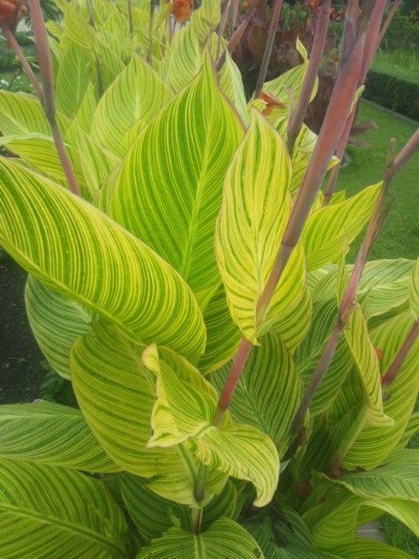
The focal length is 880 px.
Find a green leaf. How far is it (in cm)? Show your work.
Pixel: (181, 181)
Opposite edges: (170, 263), (207, 58)
Size in the image = sqrt((207 - 170)^2 + (263 - 58)^2) = 208 px
Real size: about 30.0 cm
Depth = focal length * real size / size in the image = 880 * 30.0 / 208 = 126.9 cm
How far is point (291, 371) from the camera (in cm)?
164.5
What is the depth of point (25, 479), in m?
1.52
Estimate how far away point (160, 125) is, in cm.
123.2
